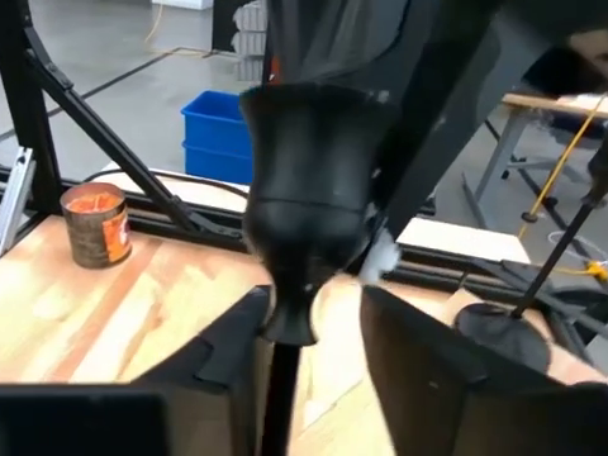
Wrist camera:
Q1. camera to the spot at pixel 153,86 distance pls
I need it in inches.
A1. approx. 144.9 inches

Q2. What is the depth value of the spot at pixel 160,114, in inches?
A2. approx. 124.1 inches

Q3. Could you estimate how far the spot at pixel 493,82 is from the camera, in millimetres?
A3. approx. 86 millimetres

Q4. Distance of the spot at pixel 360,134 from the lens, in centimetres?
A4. approx. 7.6 centimetres

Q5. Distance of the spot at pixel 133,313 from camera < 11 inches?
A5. no

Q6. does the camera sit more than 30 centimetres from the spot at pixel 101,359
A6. yes

